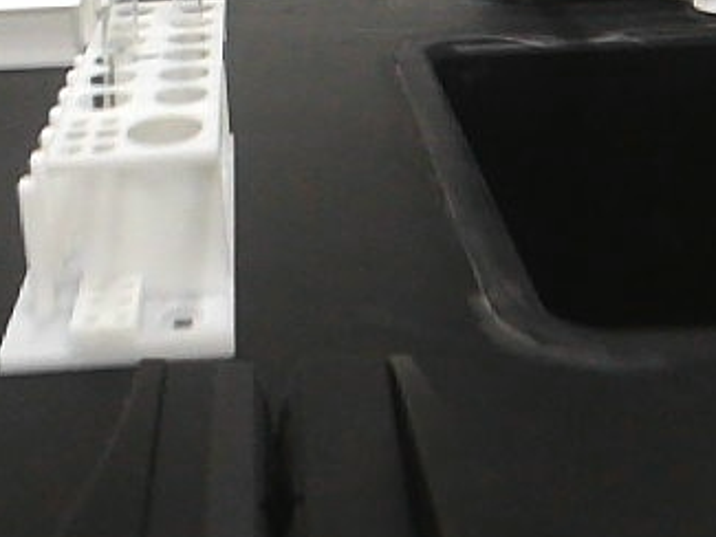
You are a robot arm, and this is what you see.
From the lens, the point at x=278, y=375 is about 18.0 in away.
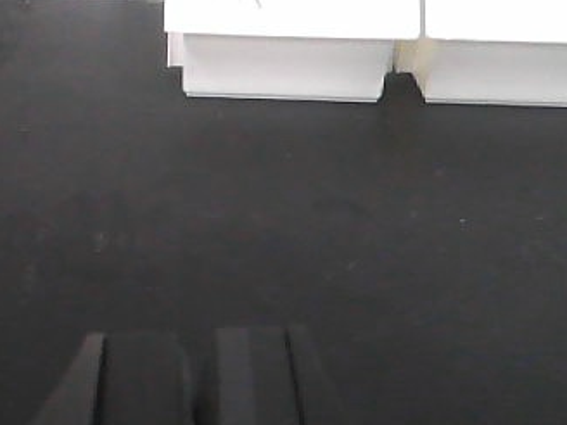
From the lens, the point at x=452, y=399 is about 13.6 in away.
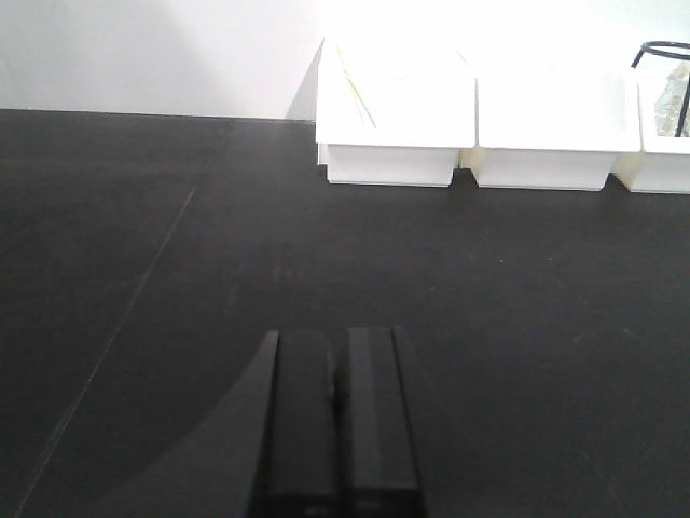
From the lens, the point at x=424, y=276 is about 16.5 in away.
